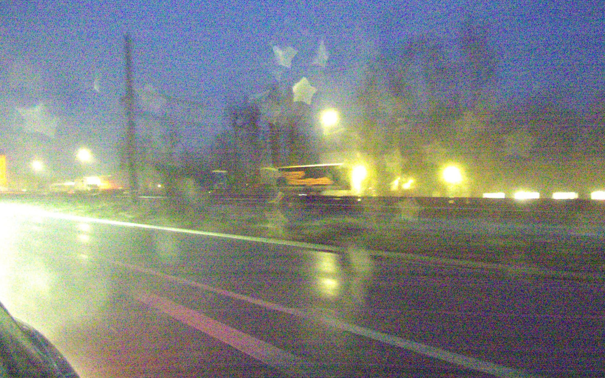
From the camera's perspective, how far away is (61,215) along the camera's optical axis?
1831cm

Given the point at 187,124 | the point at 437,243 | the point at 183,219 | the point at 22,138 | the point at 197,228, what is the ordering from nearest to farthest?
the point at 437,243, the point at 197,228, the point at 183,219, the point at 187,124, the point at 22,138

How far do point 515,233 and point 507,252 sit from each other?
4.80ft

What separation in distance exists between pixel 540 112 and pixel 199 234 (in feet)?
139

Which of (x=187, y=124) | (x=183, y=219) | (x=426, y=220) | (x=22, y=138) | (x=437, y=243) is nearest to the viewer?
(x=437, y=243)

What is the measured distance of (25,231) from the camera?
1194cm

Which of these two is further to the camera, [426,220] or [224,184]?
[224,184]

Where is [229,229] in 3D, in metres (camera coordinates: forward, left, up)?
(11.33, 2.59, -1.38)

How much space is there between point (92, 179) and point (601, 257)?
3581 inches

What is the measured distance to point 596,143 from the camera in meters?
32.6

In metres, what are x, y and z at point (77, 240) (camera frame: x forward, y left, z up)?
(9.68, 6.83, -1.52)

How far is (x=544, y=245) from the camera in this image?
689 centimetres

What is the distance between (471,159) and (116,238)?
154 feet

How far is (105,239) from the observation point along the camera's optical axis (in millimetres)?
9836

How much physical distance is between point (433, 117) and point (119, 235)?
120 feet

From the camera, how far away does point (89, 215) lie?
16962 millimetres

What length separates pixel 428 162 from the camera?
1665 inches

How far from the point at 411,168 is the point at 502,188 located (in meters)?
26.9

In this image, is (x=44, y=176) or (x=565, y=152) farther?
(x=44, y=176)

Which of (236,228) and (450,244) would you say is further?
(236,228)

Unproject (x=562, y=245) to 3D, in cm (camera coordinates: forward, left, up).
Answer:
(674, -539, -115)

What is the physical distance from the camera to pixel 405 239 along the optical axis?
8.09 m

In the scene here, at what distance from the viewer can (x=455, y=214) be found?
11.0 m
